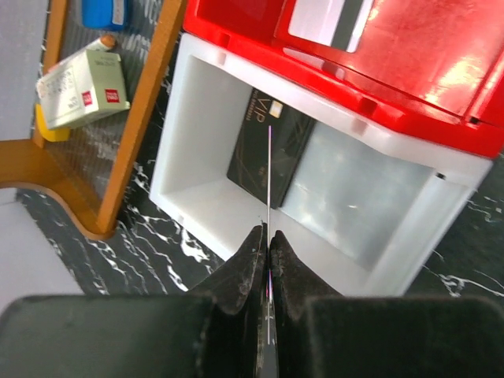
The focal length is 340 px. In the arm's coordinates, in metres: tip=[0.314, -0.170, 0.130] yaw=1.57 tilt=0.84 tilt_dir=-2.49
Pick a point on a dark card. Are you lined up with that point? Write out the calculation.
Dark card: at (267, 112)
Where the gripper would land if it went straight down: (360, 185)
Error right in the picture ≈ -0.076 m
Error up in the picture ≈ 0.050 m
Picture right, in the arm's axes = (cos(yaw), sin(yaw)) = (cos(1.57), sin(1.57)) = (0.001, 1.000)
Picture up, in the arm's axes = (-sin(yaw), cos(yaw)) = (-1.000, 0.001)
Move = error right × picture right + error up × picture up = -0.076 × (0.001, 1.000) + 0.050 × (-1.000, 0.001) = (-0.050, -0.076) m
Goal = tip + move = (0.314, -0.170) + (-0.050, -0.076) = (0.264, -0.246) m
Length of the move = √((-0.050)² + (-0.076)²) = 0.091 m
Lined up (within 0.02 m)? 0.091 ≥ 0.02, so no
